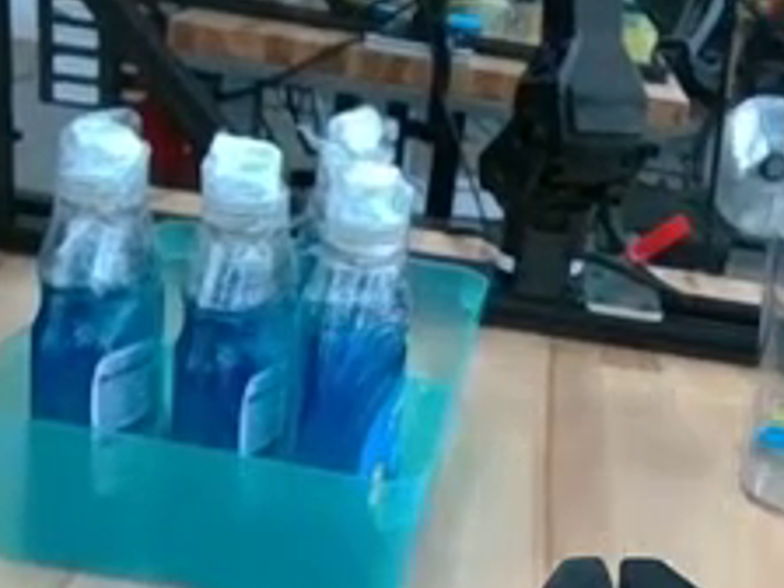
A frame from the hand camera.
The real-world width of the bottle at pixel [351, 295] is close to 38 millimeters.
Looking through the camera, the bottle at pixel [351, 295] is about 410 millimeters away.
